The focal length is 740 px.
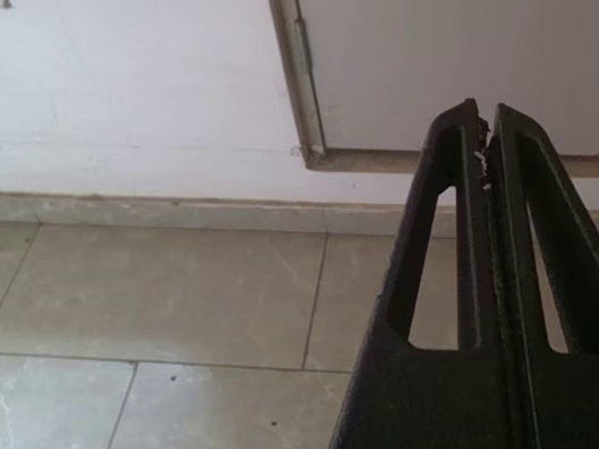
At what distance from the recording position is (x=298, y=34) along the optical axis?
1149 mm

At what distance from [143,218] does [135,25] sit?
477 mm

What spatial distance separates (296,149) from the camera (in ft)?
4.355

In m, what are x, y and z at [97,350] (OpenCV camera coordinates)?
(-0.350, 0.219, 1.420)

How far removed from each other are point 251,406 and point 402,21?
2.254 ft

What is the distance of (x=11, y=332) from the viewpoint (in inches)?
58.01

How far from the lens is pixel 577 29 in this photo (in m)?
1.050

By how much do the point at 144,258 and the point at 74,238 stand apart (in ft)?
0.527

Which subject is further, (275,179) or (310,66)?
(275,179)

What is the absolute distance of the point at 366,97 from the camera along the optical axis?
123.8 centimetres

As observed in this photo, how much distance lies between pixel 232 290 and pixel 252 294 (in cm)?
4.1

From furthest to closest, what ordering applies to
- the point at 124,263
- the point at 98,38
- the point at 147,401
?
the point at 124,263 → the point at 147,401 → the point at 98,38

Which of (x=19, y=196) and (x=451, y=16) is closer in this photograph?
(x=451, y=16)

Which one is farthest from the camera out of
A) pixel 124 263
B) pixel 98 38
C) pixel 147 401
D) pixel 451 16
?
pixel 124 263

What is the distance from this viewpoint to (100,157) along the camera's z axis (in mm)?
1439

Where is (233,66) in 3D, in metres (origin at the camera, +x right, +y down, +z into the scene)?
(-0.101, -0.254, 1.195)

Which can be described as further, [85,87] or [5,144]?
[5,144]

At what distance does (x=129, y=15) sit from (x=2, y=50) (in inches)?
9.71

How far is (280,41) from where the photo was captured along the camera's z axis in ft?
3.698

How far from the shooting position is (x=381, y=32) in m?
1.120

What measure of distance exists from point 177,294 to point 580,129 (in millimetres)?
797

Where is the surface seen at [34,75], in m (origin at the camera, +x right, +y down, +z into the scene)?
(-0.429, -0.249, 1.288)

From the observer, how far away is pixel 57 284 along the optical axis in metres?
1.516
